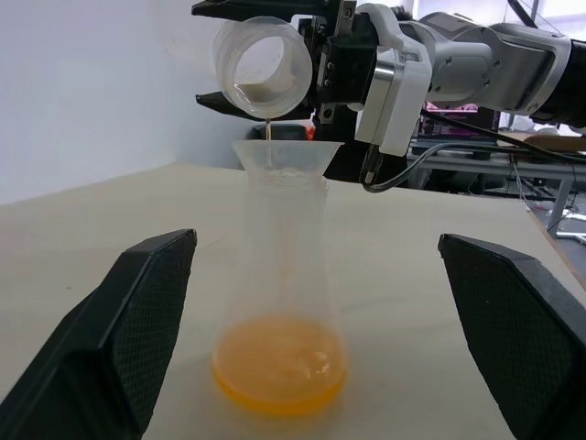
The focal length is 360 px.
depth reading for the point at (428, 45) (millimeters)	245
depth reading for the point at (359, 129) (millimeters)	191
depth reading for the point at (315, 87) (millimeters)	222
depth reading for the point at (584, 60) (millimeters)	258
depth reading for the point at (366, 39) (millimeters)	208
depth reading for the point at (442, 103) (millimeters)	277
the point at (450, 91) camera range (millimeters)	264
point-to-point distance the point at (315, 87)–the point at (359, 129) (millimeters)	51
